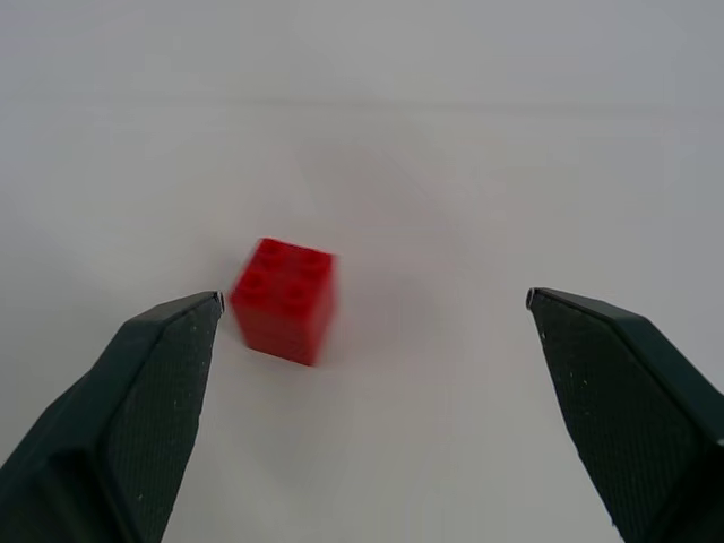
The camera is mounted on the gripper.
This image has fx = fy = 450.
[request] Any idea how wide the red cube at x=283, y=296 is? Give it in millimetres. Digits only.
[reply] 39
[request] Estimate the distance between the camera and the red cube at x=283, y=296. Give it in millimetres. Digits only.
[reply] 157
